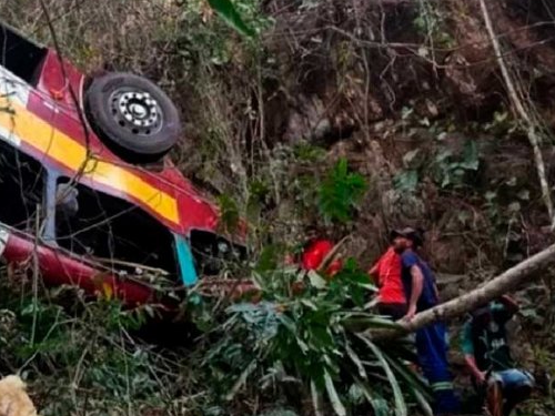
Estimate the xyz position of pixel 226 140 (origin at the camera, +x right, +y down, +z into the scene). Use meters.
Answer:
(-0.42, -0.56, 8.43)

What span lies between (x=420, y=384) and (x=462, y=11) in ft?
12.8

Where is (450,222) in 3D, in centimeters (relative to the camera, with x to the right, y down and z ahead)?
(128, 11, 754)

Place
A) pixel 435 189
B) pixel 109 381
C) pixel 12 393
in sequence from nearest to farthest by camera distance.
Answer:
pixel 12 393, pixel 109 381, pixel 435 189

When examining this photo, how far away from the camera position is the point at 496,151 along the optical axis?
302 inches

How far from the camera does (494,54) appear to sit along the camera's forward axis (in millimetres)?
7696

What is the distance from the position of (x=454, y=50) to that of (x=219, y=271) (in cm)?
304

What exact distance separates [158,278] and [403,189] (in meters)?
2.67

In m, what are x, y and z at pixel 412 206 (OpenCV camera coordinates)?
(1.02, -0.01, 7.67)

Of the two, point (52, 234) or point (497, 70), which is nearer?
point (52, 234)

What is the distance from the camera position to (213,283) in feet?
18.0

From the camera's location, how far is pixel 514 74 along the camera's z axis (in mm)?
7616

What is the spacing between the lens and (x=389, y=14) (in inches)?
333

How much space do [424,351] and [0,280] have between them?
7.34 ft

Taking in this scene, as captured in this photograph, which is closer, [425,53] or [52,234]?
[52,234]

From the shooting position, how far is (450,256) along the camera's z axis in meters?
7.40

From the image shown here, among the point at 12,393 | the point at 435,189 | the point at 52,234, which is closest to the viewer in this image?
the point at 12,393

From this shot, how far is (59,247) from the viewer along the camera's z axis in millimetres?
5457

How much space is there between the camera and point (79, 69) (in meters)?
8.09

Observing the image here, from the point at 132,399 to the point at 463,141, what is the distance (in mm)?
4056

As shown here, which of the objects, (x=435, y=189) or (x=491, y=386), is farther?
(x=435, y=189)

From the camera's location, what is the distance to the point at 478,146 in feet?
25.4

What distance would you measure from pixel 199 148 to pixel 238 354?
12.5 feet
